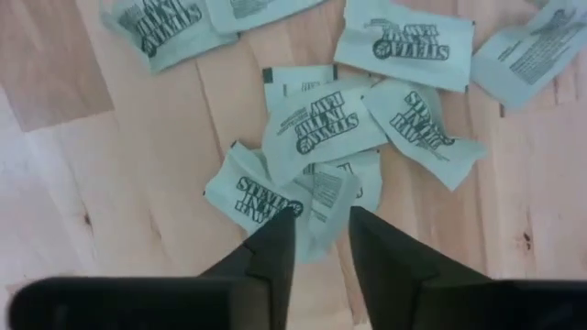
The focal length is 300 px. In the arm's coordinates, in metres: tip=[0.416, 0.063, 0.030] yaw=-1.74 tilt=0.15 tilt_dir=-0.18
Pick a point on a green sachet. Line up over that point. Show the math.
Green sachet: at (404, 105)
Where the gripper would land: (316, 189)
Error right in the picture ≈ 0.042 m
Error up in the picture ≈ 0.040 m
Picture right, in the arm's axes = (cos(yaw), sin(yaw)) = (cos(-1.74), sin(-1.74)) = (-0.168, -0.986)
Picture up, in the arm's axes = (-sin(yaw), cos(yaw)) = (0.986, -0.168)
Move = error right × picture right + error up × picture up = 0.042 × (-0.168, -0.986) + 0.040 × (0.986, -0.168) = (0.032, -0.048) m
Goal = tip + move = (0.416, 0.063) + (0.032, -0.048) = (0.448, 0.015) m
Length of the move = √(0.032² + (-0.048)²) = 0.058 m
Lined up before the move (within 0.02 m)? 0.058 ≥ 0.02, so no
